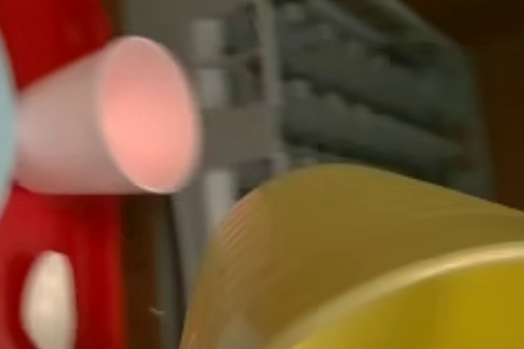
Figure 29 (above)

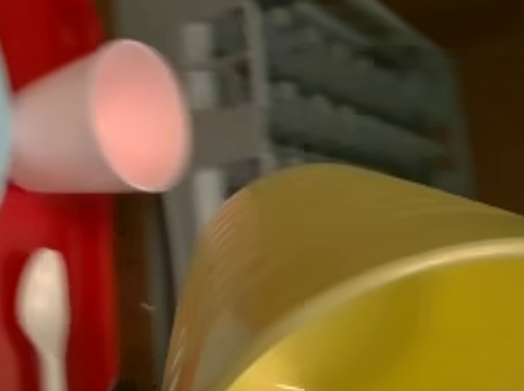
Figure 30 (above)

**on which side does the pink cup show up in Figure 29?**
left

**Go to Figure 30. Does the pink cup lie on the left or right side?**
left

